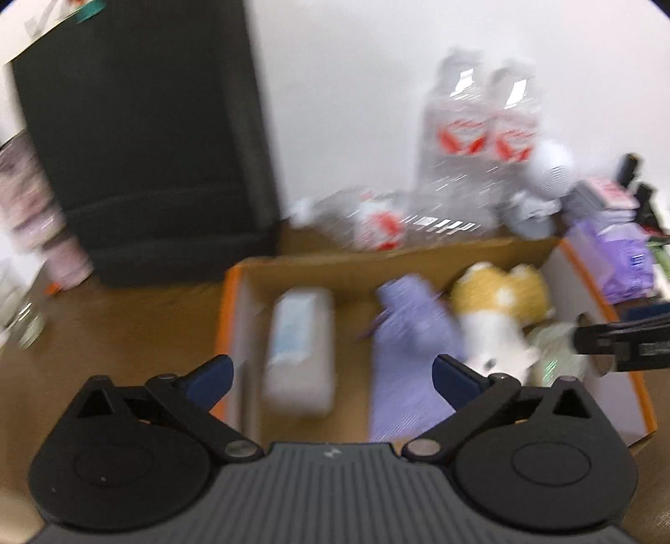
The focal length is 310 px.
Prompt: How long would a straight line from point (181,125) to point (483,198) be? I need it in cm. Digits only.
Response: 34.3

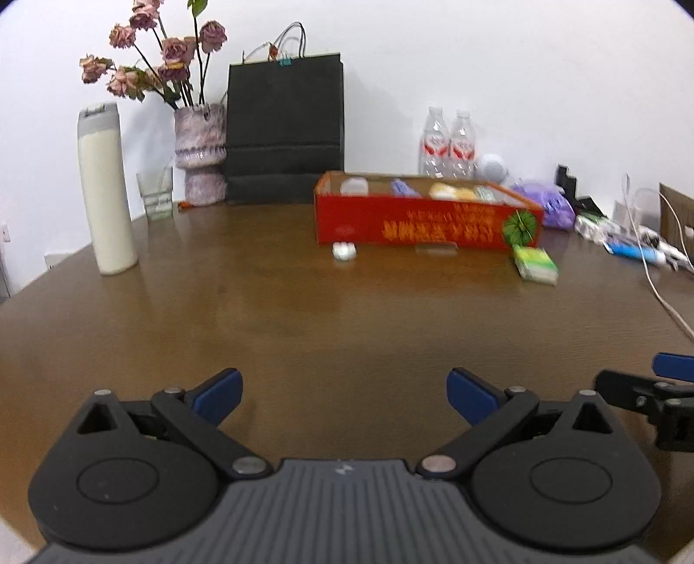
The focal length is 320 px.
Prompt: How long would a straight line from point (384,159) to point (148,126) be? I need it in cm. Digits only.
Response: 66.3

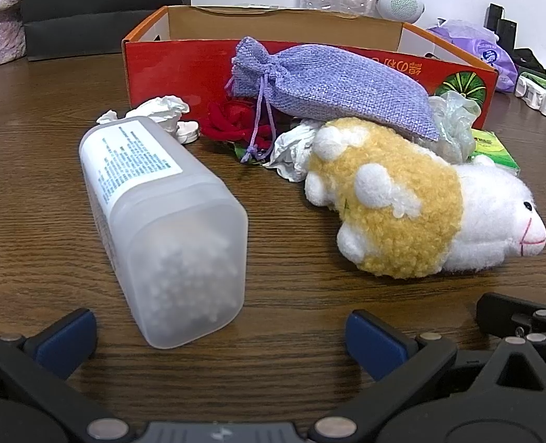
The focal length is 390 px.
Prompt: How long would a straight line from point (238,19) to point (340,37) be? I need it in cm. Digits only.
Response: 14.0

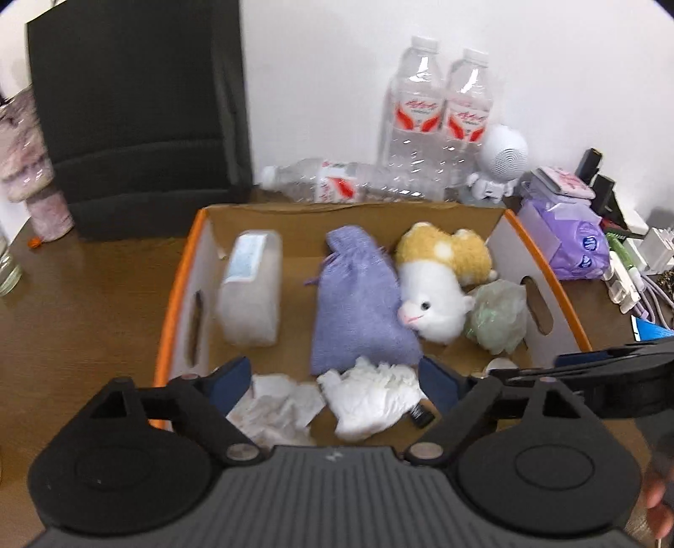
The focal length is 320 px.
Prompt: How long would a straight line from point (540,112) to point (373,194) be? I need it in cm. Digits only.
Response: 31.4

